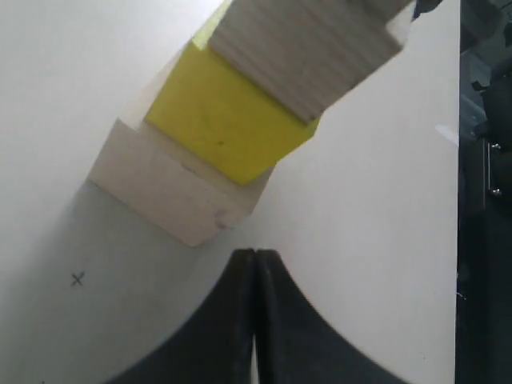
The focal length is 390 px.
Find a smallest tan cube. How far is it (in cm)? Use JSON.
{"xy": [141, 166], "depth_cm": 20.3}
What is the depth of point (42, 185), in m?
0.229
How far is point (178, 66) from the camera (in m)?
0.153
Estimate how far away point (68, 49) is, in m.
0.270
